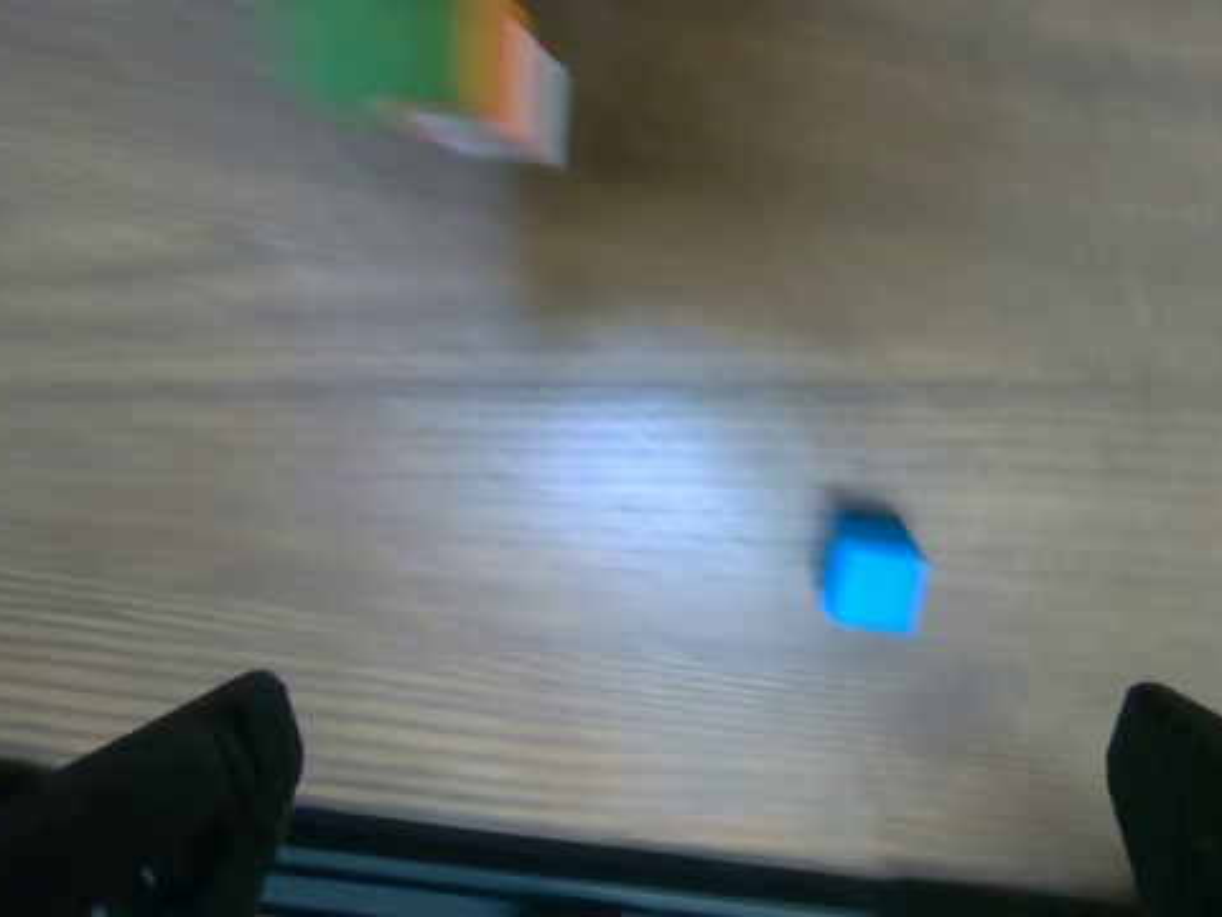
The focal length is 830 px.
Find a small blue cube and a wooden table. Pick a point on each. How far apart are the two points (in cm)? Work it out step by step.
Small blue cube: at (871, 574), depth ≈ 26.1 cm
Wooden table: at (1164, 304), depth ≈ 25.8 cm
Offset in the image plane ≈ 12.5 cm
Depth offset = 26.1 - 25.8 = 0.3 cm
Total distance = √(offset in the image plane² + depth offset²) = √(12.5² + 0.3²) = 12.5 cm
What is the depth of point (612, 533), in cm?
28.5
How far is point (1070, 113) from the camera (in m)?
0.242
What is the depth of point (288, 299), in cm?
26.3
